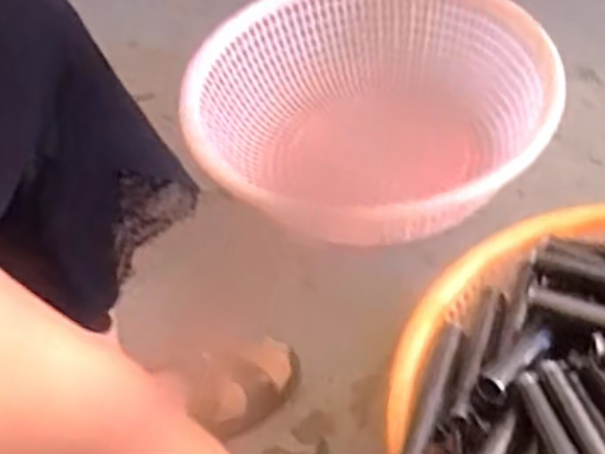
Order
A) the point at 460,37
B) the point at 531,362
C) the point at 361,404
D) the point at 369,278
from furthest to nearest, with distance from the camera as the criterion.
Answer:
the point at 460,37 → the point at 369,278 → the point at 361,404 → the point at 531,362

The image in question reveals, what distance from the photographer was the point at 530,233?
27.92 inches

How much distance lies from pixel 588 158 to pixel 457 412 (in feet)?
1.494

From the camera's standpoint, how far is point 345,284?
2.817 ft

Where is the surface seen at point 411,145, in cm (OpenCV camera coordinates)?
(13.7, -10.1, 99.5)

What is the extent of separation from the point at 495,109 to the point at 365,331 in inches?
13.01

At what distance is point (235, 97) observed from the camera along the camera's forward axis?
37.28 inches

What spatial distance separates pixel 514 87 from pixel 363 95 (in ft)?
0.646

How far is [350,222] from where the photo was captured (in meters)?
0.776

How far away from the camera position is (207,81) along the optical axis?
910mm

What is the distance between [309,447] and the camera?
0.726m

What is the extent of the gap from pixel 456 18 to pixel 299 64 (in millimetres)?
204

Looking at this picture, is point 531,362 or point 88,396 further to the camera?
point 531,362

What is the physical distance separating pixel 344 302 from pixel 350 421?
14.2 cm

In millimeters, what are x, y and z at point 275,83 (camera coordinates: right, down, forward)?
(-32, -179, 999)

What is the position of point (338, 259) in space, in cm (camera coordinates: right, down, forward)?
(4.1, 3.5, 89.1)

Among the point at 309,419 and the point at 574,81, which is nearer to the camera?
the point at 309,419

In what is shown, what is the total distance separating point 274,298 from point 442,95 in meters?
0.342

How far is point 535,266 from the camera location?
0.684 metres

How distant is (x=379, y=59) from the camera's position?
1.014m

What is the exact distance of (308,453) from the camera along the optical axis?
727 mm

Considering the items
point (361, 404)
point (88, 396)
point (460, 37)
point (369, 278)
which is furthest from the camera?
point (460, 37)

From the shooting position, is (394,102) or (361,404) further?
(394,102)
